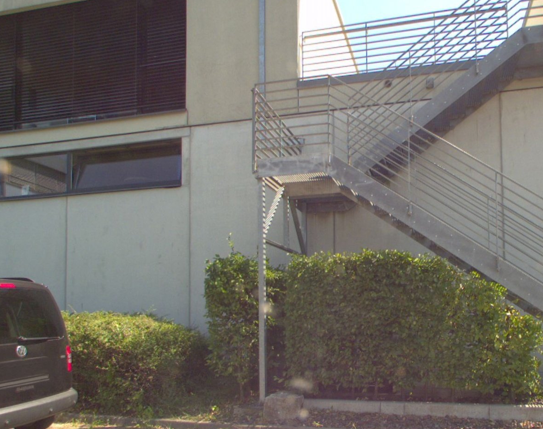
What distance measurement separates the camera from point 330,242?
319 inches

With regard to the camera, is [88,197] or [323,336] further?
[88,197]

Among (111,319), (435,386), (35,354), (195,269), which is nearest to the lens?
(35,354)

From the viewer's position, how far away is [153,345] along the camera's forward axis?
628 cm

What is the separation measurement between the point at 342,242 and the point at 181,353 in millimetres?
3326

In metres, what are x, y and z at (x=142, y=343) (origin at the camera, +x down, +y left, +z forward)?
(1.73, 1.73, 6.22)

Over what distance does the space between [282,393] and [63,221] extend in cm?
678

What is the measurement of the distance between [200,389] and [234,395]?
0.85 m

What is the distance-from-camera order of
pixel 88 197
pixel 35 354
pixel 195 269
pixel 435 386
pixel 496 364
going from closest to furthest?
pixel 496 364 < pixel 35 354 < pixel 435 386 < pixel 195 269 < pixel 88 197

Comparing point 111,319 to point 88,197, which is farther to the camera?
point 88,197

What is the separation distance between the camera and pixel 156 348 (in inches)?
253

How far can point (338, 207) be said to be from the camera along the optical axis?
320 inches

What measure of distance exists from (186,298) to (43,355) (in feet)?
13.1

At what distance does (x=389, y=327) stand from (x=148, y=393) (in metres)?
3.35

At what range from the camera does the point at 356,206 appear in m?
8.06

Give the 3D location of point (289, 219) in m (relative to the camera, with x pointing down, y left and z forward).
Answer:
(0.08, -0.32, 7.32)

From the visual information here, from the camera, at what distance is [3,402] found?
4636 mm

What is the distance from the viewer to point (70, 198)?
10.4 meters

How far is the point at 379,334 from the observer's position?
17.3ft

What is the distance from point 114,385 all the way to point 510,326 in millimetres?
5281

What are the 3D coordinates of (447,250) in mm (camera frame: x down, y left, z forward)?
(425, -2234, 5446)

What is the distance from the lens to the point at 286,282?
6.91 m

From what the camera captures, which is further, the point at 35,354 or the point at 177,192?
the point at 177,192
